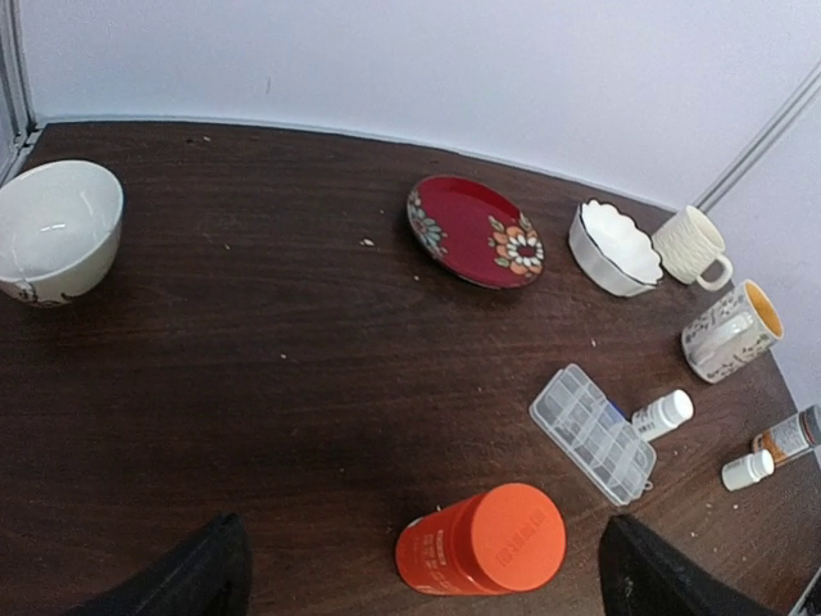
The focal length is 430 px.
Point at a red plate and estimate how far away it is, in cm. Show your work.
Location: (471, 230)
Edge pixels: (410, 192), (540, 273)
Span in pixels = √((540 - 410)² + (273 - 192)²) = 153 px
Physical span ≈ 15.6 cm
Depth = focal length · physical span / span in pixels = 430 · 15.6 / 153 = 43.8 cm
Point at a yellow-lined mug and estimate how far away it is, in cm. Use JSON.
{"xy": [739, 326], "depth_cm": 39.1}
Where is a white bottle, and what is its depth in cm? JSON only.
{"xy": [662, 416], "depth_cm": 35.8}
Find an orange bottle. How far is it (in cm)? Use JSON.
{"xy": [497, 542], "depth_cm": 17.0}
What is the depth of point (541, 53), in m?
0.465
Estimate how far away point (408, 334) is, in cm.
34.9
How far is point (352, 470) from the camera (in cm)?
27.1
